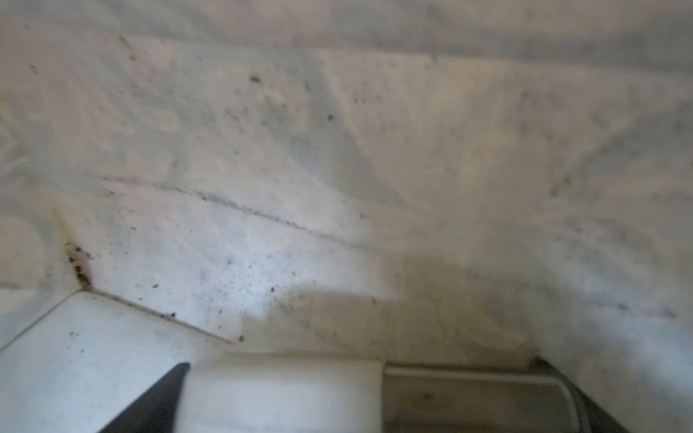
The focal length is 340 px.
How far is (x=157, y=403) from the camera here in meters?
0.084

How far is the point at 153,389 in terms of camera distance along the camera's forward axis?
0.087m

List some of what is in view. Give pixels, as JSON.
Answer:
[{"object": "blurred white pencil sharpener", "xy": [282, 415]}]

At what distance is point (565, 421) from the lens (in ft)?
0.221

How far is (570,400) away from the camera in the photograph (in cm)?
7.4

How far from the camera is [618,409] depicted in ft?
0.284

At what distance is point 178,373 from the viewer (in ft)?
0.303

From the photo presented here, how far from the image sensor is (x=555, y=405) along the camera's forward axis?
6.9 cm

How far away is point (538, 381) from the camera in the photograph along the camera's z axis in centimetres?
7.3
